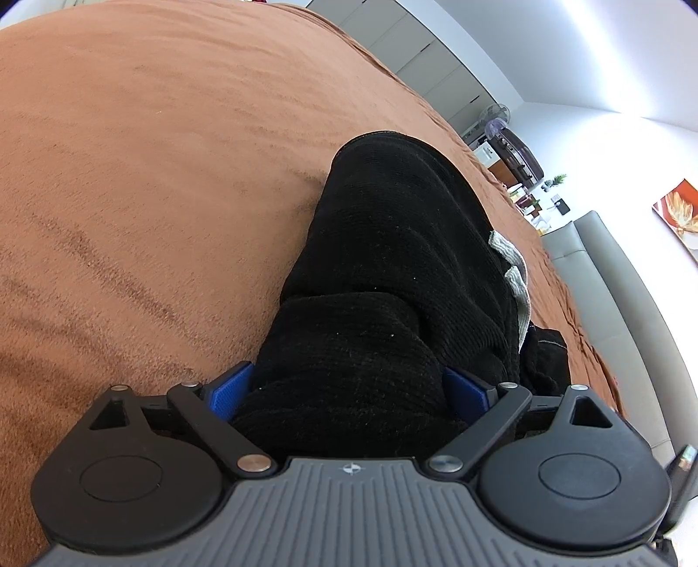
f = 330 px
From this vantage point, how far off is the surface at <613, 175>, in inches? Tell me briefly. The distance from the camera to the surface at <613, 175> is 67.7 inches.
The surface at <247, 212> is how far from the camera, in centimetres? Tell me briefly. Seen from the camera, the surface at <247, 212> lies at a depth of 19.2 centimetres.
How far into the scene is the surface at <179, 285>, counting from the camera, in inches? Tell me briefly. From the lens, the surface at <179, 285> is about 5.3 inches away.
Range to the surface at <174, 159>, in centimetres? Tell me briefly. The depth of the surface at <174, 159> is 16.5 centimetres.
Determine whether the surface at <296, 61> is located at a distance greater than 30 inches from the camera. No.
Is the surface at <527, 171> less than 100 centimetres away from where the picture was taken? No.
